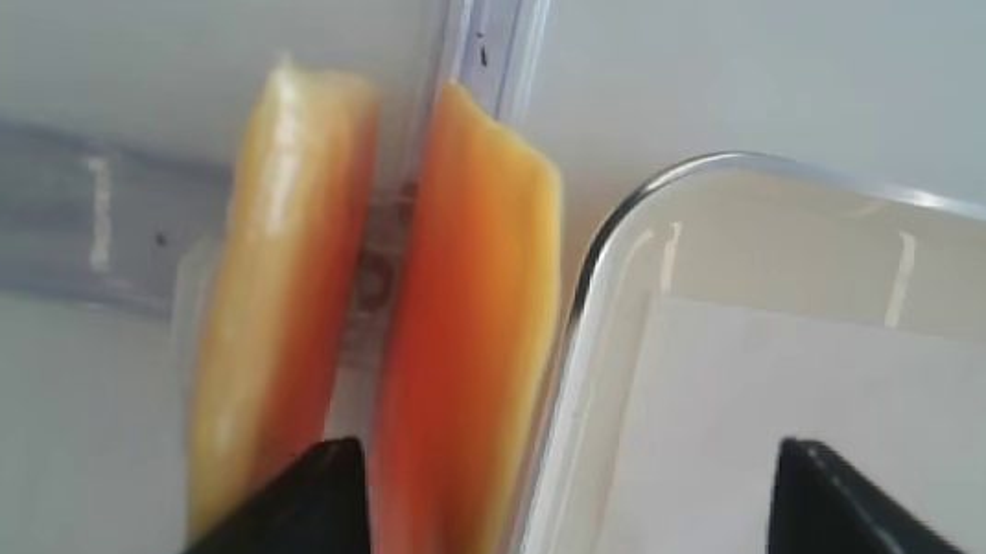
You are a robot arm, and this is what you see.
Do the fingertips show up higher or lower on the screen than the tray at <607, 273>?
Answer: lower
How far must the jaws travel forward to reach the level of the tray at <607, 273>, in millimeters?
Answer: approx. 78 mm
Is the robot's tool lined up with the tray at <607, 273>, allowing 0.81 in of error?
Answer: yes
